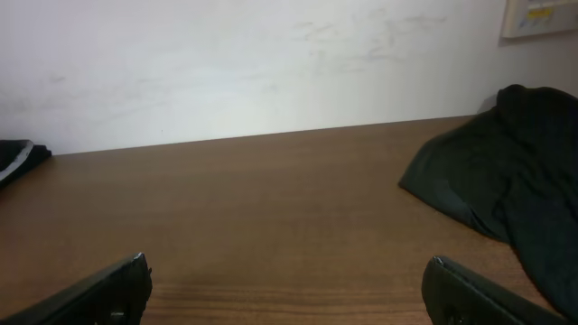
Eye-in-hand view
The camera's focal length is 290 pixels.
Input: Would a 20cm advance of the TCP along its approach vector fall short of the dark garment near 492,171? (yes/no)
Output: Yes.
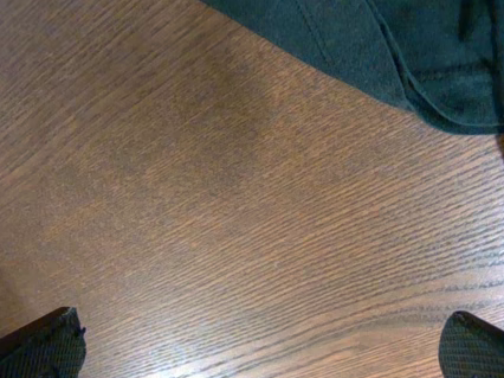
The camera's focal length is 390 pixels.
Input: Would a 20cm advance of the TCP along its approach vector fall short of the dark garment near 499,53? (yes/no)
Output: No.
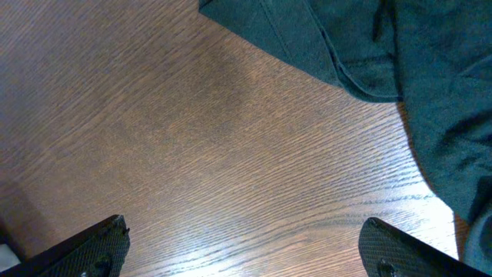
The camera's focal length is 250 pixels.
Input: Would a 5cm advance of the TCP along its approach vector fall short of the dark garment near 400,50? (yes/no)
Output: Yes.
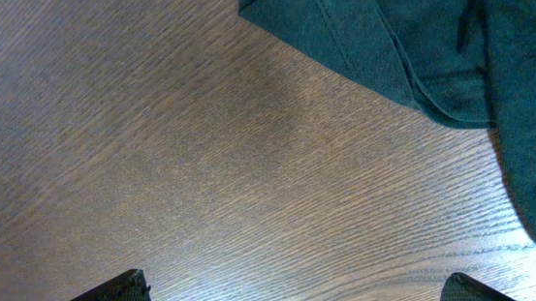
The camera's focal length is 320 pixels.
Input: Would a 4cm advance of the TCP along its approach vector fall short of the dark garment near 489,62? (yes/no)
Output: Yes.
